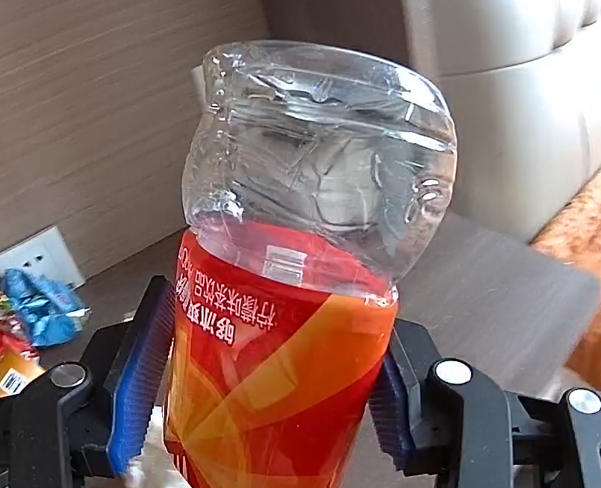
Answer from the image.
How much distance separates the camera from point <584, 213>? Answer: 71.4 cm
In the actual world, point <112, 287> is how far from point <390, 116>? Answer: 47.8 cm
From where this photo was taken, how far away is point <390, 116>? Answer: 8.4 cm
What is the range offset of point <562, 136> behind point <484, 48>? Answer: 11.2 cm
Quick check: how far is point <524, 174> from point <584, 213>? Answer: 18.5 cm
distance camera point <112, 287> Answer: 49.5 cm
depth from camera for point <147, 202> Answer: 52.3 cm
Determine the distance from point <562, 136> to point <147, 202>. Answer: 66.1 cm
